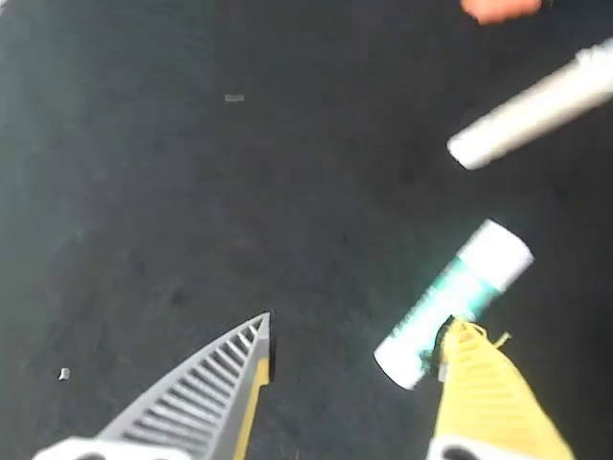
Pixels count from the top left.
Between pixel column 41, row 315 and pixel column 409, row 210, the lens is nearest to pixel column 409, row 210.
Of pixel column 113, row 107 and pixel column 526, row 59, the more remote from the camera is pixel column 113, row 107.
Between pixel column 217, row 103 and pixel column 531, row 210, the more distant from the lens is pixel column 217, row 103.
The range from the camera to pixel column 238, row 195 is 246 millimeters.
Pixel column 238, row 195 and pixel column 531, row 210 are 146 millimeters apart.
